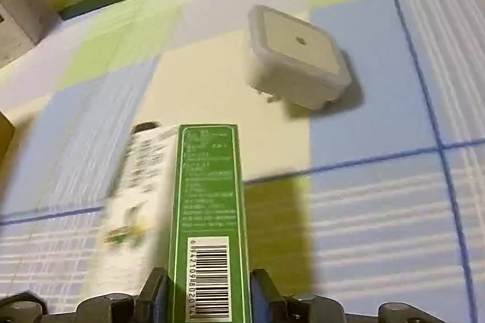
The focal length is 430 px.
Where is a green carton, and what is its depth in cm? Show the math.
Position in the image: (209, 232)
Edge pixels: (168, 255), (248, 254)
Apparent size = √((248 - 168)² + (255 - 254)²) = 80 px
Real size ≈ 2.6 cm
Distance = focal length × real size / apparent size = 430 × 2.6 / 80 = 14.0 cm
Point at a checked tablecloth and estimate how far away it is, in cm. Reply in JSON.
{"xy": [464, 216], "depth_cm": 18.0}
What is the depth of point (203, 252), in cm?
13.8
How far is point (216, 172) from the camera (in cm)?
16.0
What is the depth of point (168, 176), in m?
0.162
